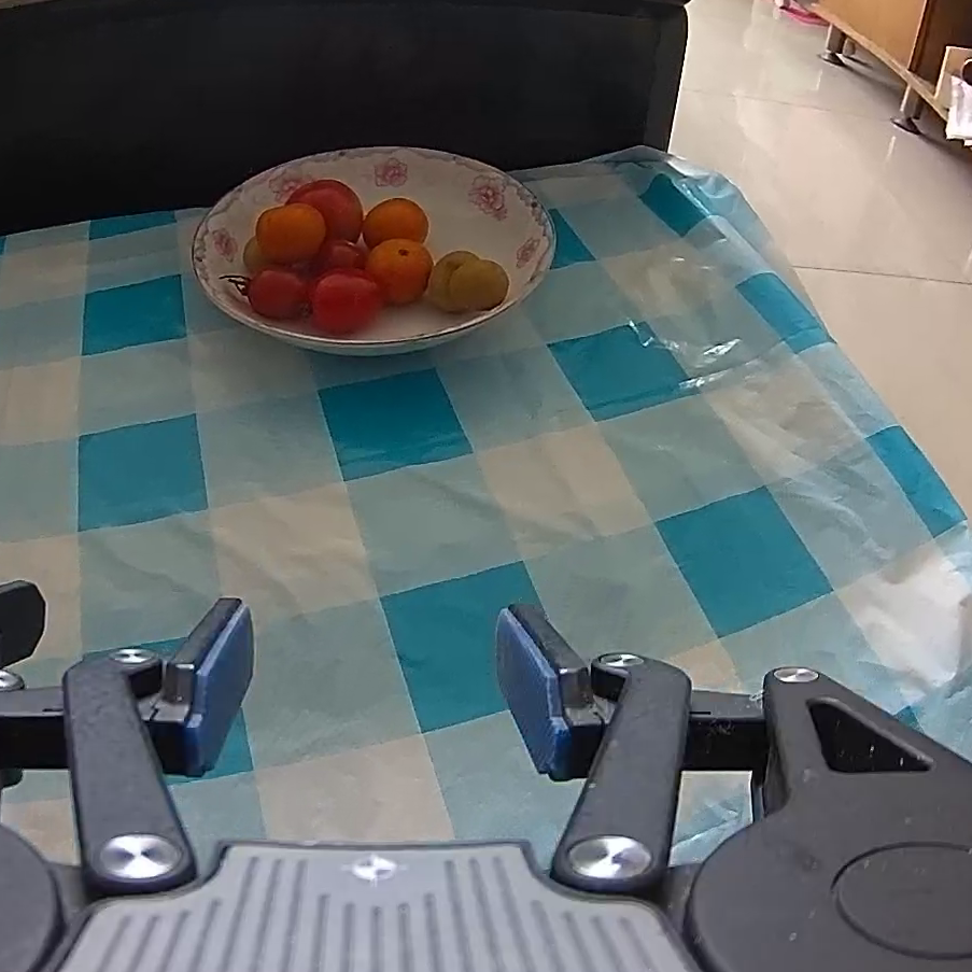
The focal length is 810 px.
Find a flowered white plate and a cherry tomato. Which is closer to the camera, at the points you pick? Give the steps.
Flowered white plate: pixel (475, 208), depth ≈ 43.4 cm
Cherry tomato: pixel (343, 300), depth ≈ 36.3 cm
Comparison: 36.3 < 43.4
Closer to the camera: cherry tomato
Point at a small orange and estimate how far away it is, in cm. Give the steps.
Pixel: (397, 217)
Edges: (363, 224), (427, 218)
Size in pixels = √((427 - 363)² + (224 - 218)²) = 64 px
True size ≈ 3.3 cm
Distance = focal length · true size / size in pixels = 810 · 3.3 / 64 = 41.8 cm
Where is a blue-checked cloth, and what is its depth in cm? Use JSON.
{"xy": [654, 455], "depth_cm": 32.5}
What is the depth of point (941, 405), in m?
0.741
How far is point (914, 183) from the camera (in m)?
1.122
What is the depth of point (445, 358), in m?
0.377
